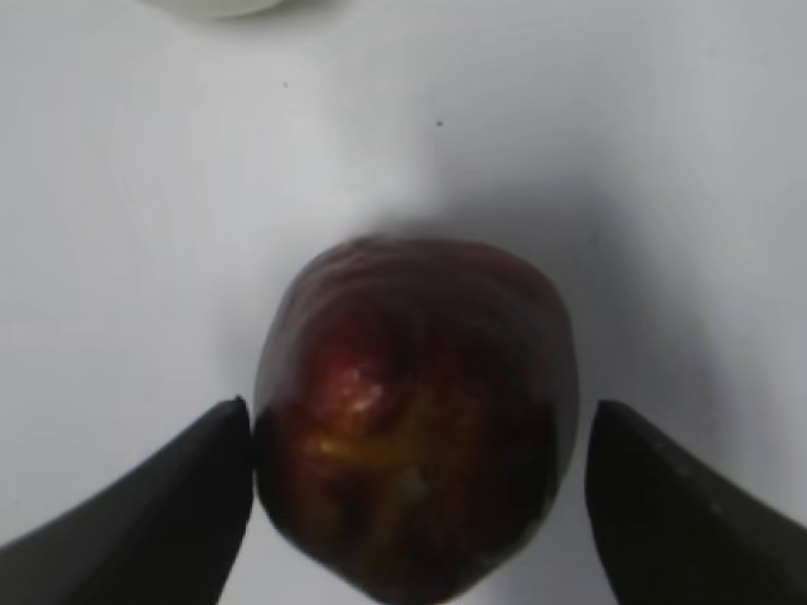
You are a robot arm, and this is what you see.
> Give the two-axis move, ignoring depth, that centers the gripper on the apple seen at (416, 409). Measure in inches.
left 0.0, up 0.9
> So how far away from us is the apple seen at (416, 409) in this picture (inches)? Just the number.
3.6
